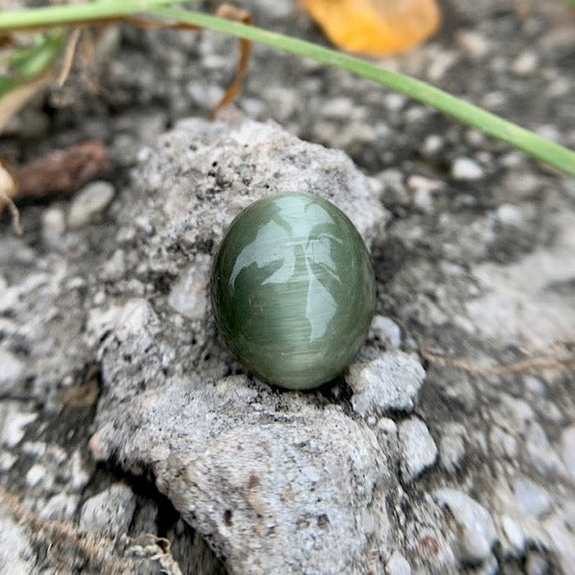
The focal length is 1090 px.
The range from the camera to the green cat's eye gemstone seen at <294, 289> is 7.4 cm.
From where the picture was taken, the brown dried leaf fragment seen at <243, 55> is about 9.7 cm away.
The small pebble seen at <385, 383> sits 8.0 cm from the camera.
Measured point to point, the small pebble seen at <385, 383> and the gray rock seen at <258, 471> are 1.3 cm apart.
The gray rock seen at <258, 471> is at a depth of 7.3 cm.
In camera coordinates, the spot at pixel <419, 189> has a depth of 9.8 cm.
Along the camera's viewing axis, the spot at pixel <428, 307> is 8.8 cm out.
